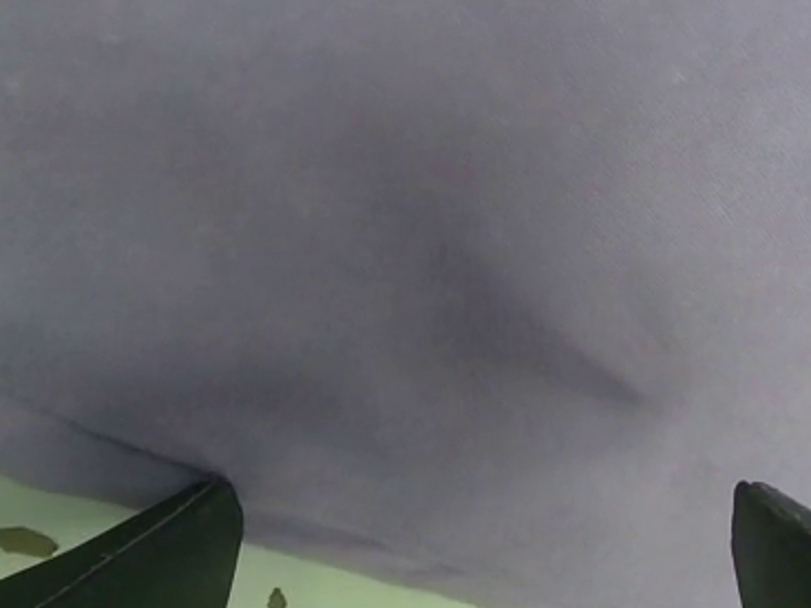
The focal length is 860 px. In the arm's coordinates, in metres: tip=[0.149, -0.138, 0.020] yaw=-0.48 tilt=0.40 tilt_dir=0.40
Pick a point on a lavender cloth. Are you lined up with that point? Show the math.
Lavender cloth: at (485, 191)
Where the gripper would land: (461, 454)
Offset right in the image ≈ 0.005 m
Offset up in the image ≈ 0.050 m
Image right, in the arm's axes = (cos(yaw), sin(yaw)) = (cos(-0.48), sin(-0.48)) = (0.887, -0.462)
Image up, in the arm's axes = (-sin(yaw), cos(yaw)) = (0.462, 0.887)
Move = offset right · image right + offset up · image up = 0.005 · (0.887, -0.462) + 0.050 · (0.462, 0.887) = (0.028, 0.042) m
New position = tip + move = (0.149, -0.138) + (0.028, 0.042) = (0.177, -0.096) m
Distance to move = √(0.028² + 0.042²) = 0.050 m
Lined up (within 0.02 m)? 0.050 ≥ 0.02, so no
